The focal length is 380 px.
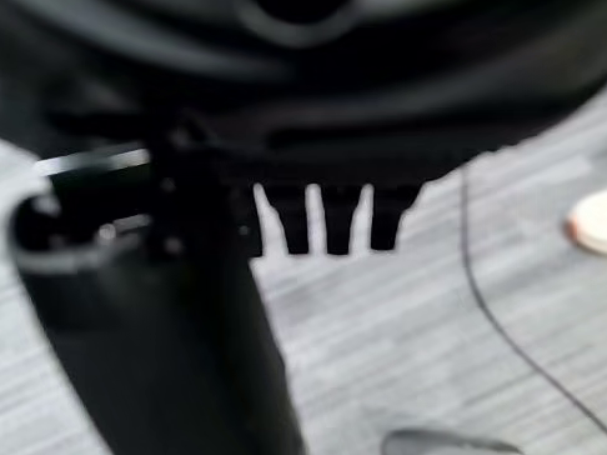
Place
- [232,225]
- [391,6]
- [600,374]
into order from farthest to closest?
[600,374], [232,225], [391,6]

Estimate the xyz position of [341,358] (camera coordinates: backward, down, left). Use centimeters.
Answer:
(-58.6, 21.1, -6.1)

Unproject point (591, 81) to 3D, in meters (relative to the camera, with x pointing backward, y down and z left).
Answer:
(-0.054, -0.022, -0.043)

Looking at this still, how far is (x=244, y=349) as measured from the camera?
67 millimetres

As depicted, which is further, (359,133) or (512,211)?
(512,211)

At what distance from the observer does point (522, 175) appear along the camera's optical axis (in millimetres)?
656

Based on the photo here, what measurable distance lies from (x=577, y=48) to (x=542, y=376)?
0.624 metres

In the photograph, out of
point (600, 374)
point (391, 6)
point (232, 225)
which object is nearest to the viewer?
point (391, 6)

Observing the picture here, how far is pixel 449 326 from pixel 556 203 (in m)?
0.293

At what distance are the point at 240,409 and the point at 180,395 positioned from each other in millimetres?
11

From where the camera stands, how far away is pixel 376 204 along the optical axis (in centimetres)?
13.9

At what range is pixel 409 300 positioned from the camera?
1.977 ft

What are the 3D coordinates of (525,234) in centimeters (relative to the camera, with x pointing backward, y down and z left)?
(-61.3, 1.1, -37.9)

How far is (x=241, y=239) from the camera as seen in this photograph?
0.237 ft

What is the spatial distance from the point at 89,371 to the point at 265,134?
0.046 meters

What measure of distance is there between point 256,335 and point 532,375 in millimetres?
611

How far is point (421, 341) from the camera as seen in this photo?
0.573m

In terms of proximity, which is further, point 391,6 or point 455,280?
point 455,280

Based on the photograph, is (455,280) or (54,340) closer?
(54,340)

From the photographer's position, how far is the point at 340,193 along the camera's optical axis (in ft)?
0.456

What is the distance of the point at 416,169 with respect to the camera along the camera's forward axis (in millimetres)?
70

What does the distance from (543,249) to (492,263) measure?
0.088 meters

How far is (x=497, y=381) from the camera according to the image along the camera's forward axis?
1.734 ft
